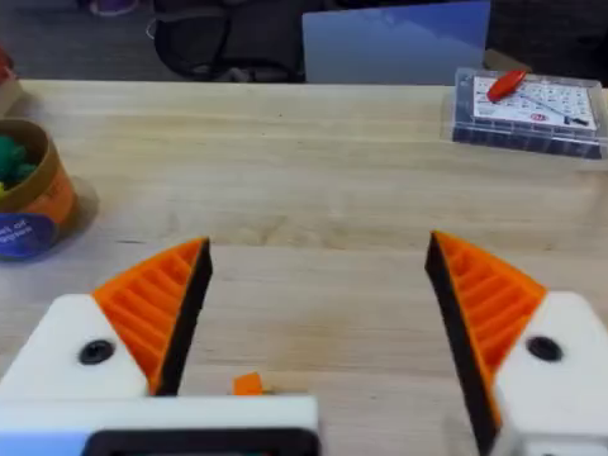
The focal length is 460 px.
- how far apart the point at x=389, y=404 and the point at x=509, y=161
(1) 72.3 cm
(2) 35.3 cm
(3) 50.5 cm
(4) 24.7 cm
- 2
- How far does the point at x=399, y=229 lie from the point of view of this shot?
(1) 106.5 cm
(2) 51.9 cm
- 2
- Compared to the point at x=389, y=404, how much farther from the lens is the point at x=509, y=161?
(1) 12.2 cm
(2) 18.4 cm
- 2
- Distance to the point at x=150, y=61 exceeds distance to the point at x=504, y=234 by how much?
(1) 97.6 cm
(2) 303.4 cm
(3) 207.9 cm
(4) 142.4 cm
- 3
